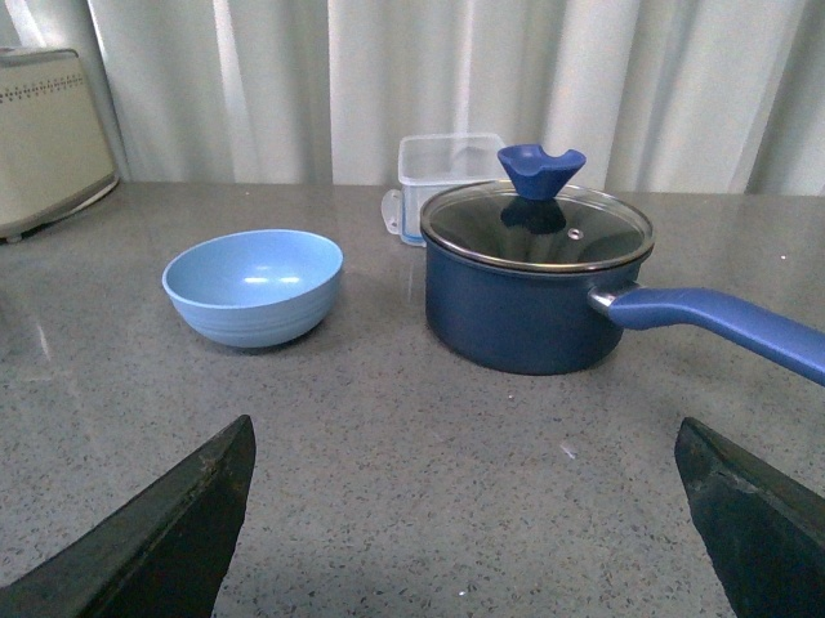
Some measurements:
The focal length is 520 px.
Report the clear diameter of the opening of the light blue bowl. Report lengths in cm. 12.7 cm
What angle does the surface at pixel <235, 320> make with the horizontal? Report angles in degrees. 72 deg
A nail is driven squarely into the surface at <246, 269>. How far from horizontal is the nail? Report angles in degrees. 28 deg
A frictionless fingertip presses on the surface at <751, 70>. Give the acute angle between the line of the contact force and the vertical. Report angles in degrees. 86 deg
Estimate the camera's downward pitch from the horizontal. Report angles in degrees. 31 deg
